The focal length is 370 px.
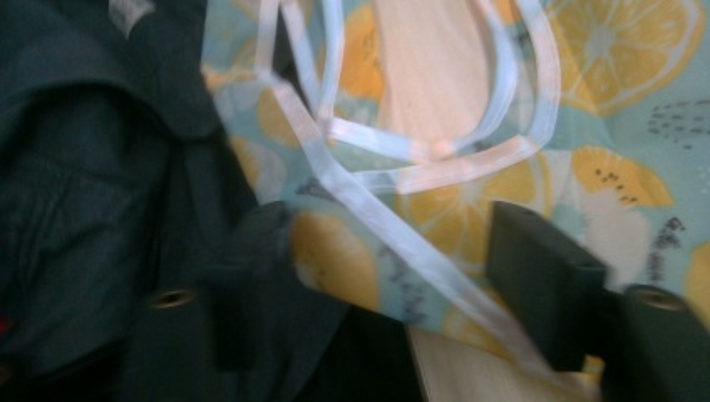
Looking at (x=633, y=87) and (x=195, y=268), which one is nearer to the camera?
(x=633, y=87)

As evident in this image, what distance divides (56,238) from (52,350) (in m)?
0.048

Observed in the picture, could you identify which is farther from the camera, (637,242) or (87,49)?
(87,49)

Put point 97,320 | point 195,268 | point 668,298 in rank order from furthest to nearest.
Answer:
point 195,268 → point 97,320 → point 668,298

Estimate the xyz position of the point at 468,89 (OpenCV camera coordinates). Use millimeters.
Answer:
(43, -42, 138)

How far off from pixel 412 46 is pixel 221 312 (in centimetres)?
12.4

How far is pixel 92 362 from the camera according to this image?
6.19 inches

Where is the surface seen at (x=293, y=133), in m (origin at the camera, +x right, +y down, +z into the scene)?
(-0.019, -0.021, 0.115)

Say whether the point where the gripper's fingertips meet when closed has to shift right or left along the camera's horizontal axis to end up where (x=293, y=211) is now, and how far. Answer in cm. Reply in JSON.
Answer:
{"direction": "left", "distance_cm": 2.6}

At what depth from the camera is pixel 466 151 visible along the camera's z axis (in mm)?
116

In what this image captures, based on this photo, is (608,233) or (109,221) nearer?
(608,233)

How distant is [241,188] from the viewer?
0.690 ft

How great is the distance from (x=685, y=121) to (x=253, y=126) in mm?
128

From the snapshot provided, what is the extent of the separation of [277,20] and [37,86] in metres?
0.107

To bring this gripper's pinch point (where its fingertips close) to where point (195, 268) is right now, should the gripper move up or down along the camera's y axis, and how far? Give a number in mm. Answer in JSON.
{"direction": "down", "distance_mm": 29}

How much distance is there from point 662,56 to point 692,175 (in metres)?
0.057

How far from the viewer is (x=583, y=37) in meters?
0.136

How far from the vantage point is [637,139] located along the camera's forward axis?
0.098 meters

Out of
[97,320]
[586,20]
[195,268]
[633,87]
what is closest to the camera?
[633,87]

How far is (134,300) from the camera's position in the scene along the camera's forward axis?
17.3cm

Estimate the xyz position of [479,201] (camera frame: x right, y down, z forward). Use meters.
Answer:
(0.034, 0.000, 0.099)

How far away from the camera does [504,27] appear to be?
0.146 meters

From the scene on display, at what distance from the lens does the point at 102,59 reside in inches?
6.68

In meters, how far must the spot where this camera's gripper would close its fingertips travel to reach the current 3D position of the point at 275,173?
0.037

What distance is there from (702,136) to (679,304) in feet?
0.200

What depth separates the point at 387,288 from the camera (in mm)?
87

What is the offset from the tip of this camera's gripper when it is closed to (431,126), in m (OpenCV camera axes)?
(0.019, -0.034, 0.022)
